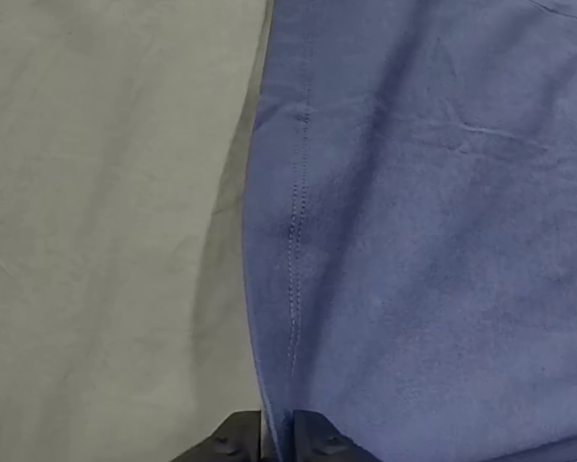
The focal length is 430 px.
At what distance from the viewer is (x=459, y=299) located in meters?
0.15

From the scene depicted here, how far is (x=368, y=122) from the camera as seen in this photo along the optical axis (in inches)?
6.70

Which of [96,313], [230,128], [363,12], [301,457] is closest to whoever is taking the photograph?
[301,457]

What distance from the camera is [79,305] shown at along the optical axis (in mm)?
133

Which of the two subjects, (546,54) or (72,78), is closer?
(72,78)

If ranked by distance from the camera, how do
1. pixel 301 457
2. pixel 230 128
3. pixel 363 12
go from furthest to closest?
1. pixel 363 12
2. pixel 230 128
3. pixel 301 457

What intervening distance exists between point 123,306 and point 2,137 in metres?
0.10

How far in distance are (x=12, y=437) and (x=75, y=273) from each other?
6.3 centimetres

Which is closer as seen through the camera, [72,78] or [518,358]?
[518,358]

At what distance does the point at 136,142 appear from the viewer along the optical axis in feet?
0.52

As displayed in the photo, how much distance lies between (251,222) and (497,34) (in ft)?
0.61

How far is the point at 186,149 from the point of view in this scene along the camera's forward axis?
0.524 ft

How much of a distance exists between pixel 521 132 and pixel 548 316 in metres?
0.09

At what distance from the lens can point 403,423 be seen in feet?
0.44

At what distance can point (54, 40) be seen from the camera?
176 mm

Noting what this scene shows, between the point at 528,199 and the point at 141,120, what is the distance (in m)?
0.17

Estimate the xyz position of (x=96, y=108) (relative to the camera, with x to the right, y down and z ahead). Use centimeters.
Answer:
(-8.0, -5.2, 16.3)

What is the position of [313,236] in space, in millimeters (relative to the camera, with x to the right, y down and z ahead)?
(9, 2, 151)

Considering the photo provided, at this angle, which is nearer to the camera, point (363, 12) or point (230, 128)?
point (230, 128)

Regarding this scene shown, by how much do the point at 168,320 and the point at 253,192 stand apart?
0.180 ft

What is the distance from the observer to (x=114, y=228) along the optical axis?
0.14m

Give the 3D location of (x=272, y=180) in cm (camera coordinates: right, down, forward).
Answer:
(-0.6, -1.9, 15.7)

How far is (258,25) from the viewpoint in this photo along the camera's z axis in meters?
0.19
